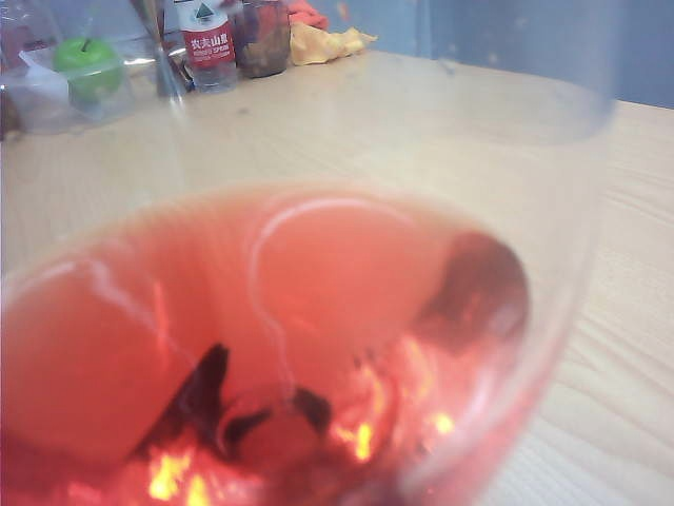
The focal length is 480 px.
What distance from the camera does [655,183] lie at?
36.4cm

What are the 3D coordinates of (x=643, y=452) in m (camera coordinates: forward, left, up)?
(0.180, -0.113, -0.075)

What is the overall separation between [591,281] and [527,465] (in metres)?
0.131

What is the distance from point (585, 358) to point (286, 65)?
77.0 cm

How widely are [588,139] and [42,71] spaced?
67.4 cm

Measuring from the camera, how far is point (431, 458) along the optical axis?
0.645ft

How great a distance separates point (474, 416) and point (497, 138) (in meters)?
0.348

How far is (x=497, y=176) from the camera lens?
1.332 ft

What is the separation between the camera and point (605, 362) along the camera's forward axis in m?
0.220

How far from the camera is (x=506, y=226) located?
0.333 metres

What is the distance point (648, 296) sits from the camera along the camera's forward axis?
255mm

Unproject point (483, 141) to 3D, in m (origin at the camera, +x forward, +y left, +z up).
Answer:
(0.480, -0.141, 0.110)

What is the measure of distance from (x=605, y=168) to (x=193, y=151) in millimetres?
421

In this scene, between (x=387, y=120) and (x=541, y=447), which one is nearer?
(x=541, y=447)

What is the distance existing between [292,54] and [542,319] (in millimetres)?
755

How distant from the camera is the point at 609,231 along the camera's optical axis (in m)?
0.314

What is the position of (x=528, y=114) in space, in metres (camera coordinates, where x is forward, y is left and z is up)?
(0.538, -0.207, 0.153)

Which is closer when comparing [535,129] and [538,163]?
[538,163]

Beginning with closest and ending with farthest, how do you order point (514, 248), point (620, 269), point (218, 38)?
point (620, 269) → point (514, 248) → point (218, 38)

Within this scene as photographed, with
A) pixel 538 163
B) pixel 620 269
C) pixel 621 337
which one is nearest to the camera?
pixel 621 337

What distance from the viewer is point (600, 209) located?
34.0cm

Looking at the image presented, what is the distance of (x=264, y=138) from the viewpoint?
56.8cm

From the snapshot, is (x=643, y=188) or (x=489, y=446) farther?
(x=643, y=188)
